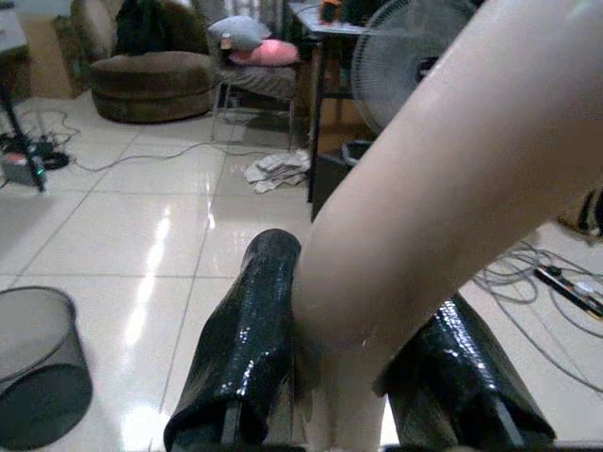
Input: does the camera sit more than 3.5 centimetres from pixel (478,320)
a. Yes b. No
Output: a
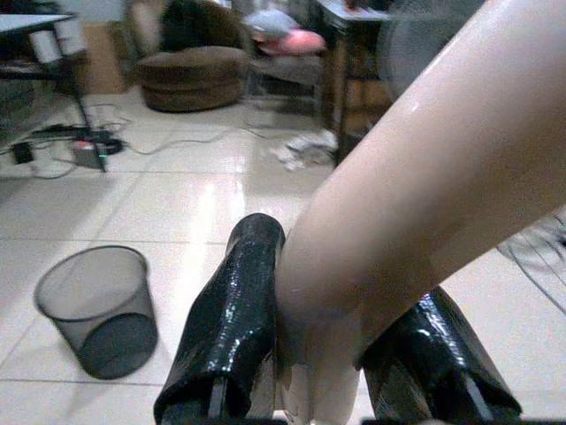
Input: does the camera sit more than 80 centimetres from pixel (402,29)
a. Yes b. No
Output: a
